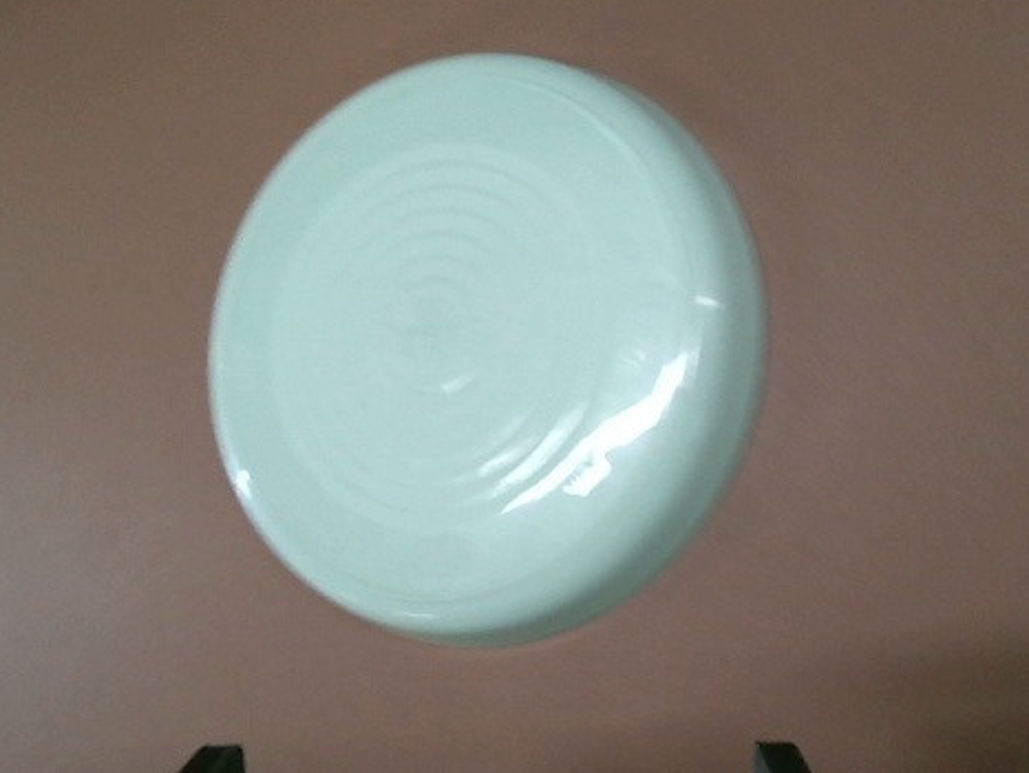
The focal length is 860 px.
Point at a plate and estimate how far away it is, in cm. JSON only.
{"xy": [489, 319], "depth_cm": 22.5}
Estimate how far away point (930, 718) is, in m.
0.206
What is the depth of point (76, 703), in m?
0.310
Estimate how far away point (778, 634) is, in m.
0.219
